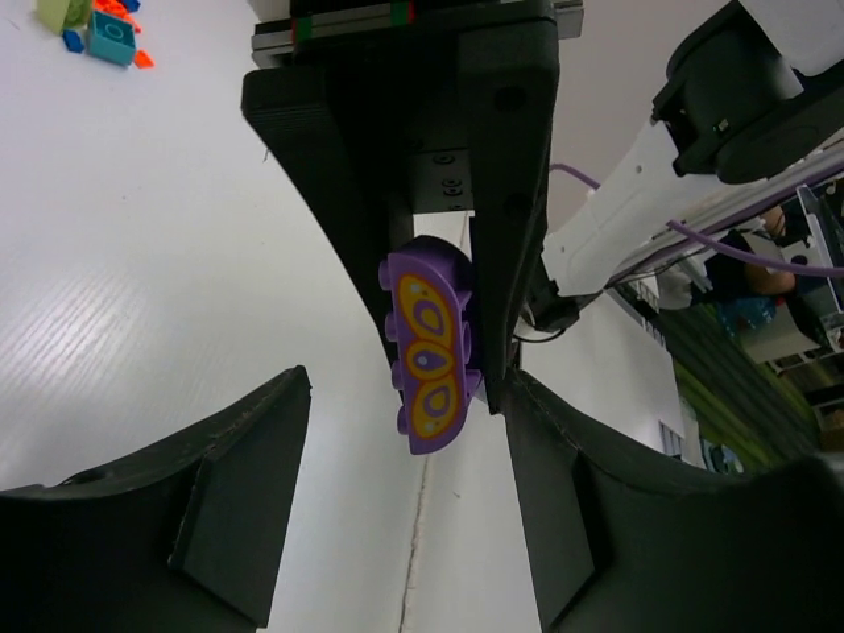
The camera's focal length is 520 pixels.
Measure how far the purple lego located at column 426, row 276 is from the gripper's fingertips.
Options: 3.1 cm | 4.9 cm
3.1 cm
